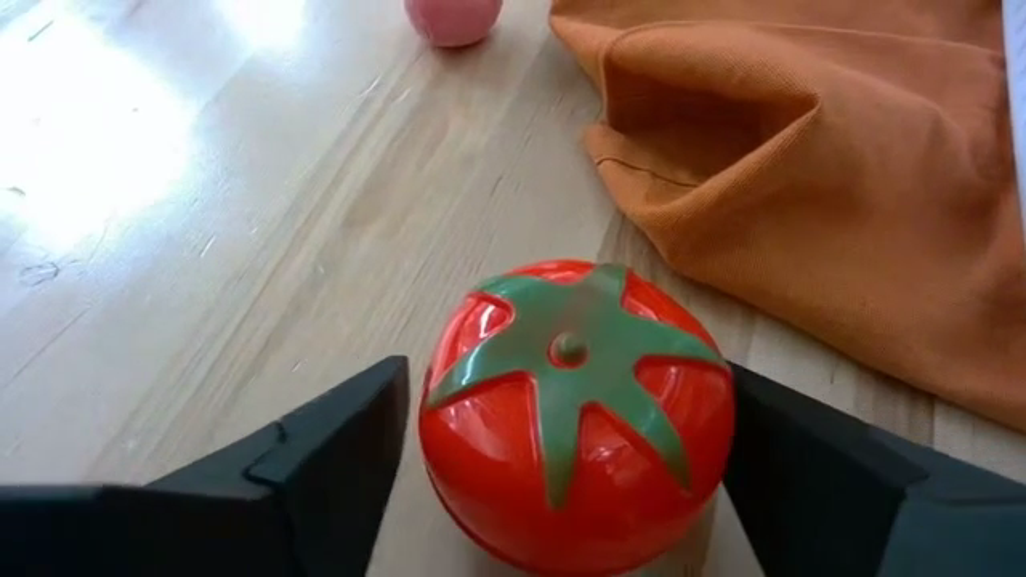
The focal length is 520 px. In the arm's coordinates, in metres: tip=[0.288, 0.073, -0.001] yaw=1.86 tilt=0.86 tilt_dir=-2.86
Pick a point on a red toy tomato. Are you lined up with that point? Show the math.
Red toy tomato: at (579, 419)
Where the gripper would land, going straight down: (564, 383)
Error right in the picture ≈ -0.002 m
Error up in the picture ≈ -0.017 m
Picture right, in the arm's axes = (cos(yaw), sin(yaw)) = (cos(1.86), sin(1.86)) = (-0.285, 0.958)
Picture up, in the arm's axes = (-sin(yaw), cos(yaw)) = (-0.958, -0.285)
Move = error right × picture right + error up × picture up = -0.002 × (-0.285, 0.958) + (-0.017) × (-0.958, -0.285) = (0.017, 0.003) m
Target = tip + move = (0.288, 0.073) + (0.017, 0.003) = (0.305, 0.076) m
Distance to move = √(0.017² + 0.003²) = 0.017 m
Lined up (within 0.02 m)? 0.017 < 0.02, so yes
